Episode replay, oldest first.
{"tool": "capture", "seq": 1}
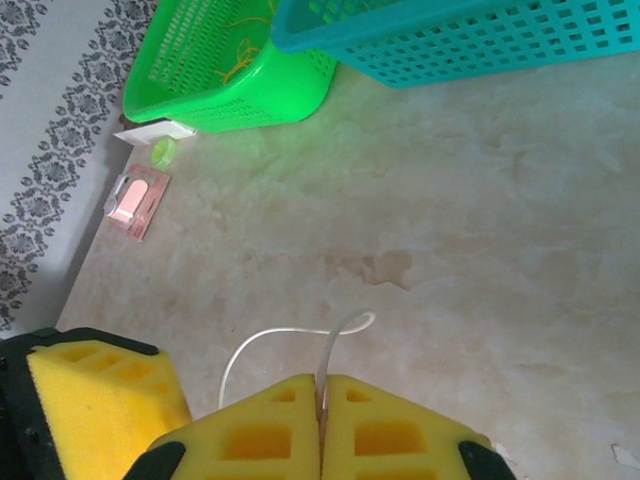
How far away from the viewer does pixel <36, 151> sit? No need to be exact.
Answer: I'd estimate 0.62 metres.
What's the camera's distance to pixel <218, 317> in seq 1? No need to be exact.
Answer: Estimated at 0.39 metres.
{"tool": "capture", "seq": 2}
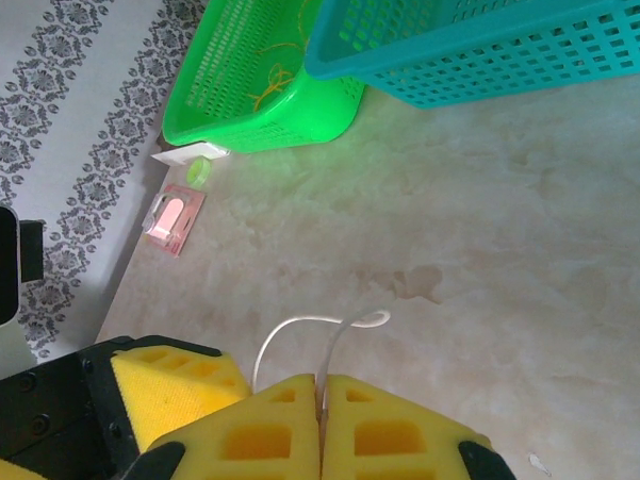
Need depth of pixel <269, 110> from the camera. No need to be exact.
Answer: 0.34 metres or so.
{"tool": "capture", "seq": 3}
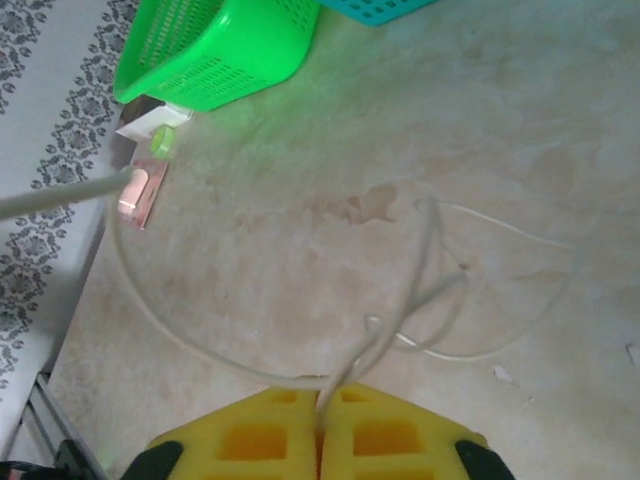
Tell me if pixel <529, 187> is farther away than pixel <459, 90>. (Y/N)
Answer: N.
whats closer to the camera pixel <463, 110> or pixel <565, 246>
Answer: The closer one is pixel <565, 246>.
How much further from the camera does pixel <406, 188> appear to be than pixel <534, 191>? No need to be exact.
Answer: Looks like 0.05 metres.
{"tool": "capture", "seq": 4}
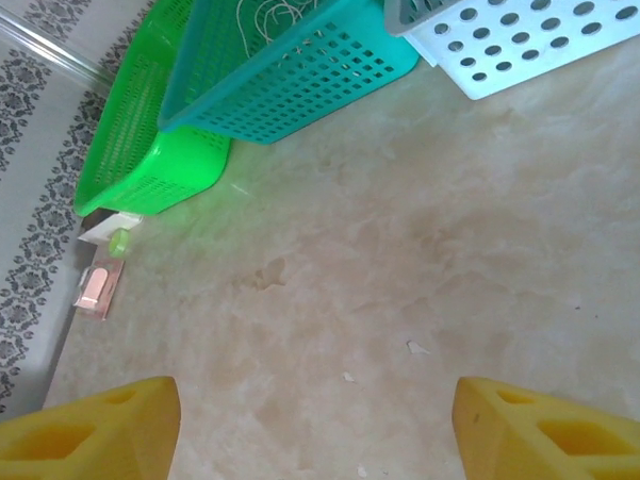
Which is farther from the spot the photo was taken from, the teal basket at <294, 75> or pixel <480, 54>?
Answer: Farther: the teal basket at <294, 75>
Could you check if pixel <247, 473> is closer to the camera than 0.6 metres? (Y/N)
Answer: Y.
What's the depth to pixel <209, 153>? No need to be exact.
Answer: It's about 0.48 metres away.
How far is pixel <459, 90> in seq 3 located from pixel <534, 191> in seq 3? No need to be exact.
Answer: 0.09 metres or so.
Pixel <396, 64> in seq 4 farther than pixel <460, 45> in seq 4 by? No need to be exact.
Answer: Roughly 0.08 metres.
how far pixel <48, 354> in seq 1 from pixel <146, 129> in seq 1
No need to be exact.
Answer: I get 0.49 metres.
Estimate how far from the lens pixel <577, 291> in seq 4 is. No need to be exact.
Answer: Depth: 0.20 metres.
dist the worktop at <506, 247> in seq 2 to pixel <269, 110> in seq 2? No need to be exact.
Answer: Looks like 0.21 metres.
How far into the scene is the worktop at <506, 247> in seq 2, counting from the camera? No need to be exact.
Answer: About 0.27 metres.
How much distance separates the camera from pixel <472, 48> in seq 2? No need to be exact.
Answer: Its depth is about 0.24 metres.
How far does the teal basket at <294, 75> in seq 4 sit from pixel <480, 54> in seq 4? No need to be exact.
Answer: Somewhere around 0.14 metres.
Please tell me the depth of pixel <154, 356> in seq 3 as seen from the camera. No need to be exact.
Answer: About 0.41 metres from the camera.
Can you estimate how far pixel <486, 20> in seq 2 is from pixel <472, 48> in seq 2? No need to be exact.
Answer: Somewhere around 0.03 metres.
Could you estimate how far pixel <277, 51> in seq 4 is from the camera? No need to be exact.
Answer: 0.28 metres from the camera.
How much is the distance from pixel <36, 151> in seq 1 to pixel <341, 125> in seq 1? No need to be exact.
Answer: It comes to 0.51 metres.
